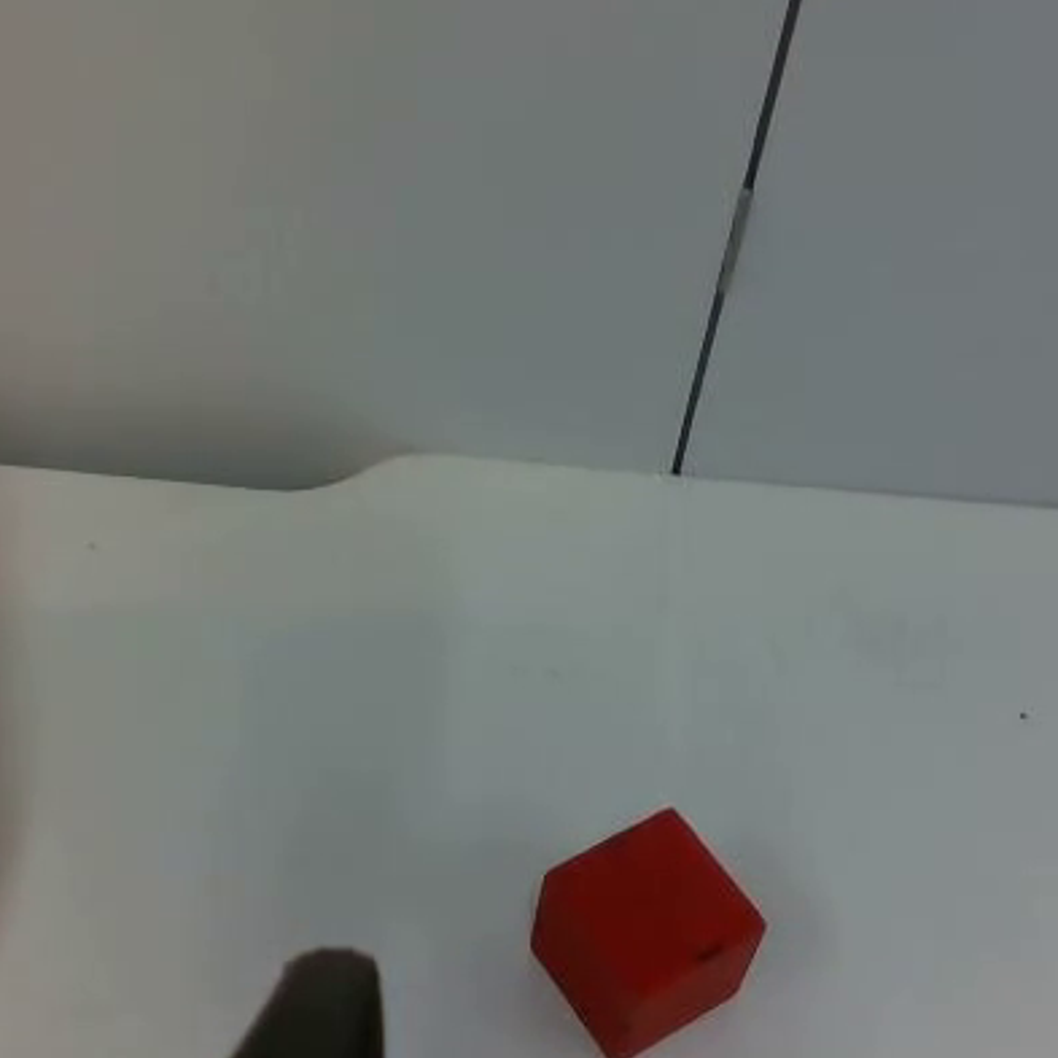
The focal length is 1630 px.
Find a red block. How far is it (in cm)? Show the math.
Position in the image: (647, 932)
Endpoints: (560, 989), (729, 872)
Size in pixels = sqrt((729 - 560)**2 + (989 - 872)**2) = 206 px
Actual size ~ 6.8 cm
Distance from the camera = focal length * actual size / size in pixels = 1630 * 6.8 / 206 = 53.8 cm
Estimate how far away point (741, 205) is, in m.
0.591
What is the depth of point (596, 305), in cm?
63.2
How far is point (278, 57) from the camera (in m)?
0.555
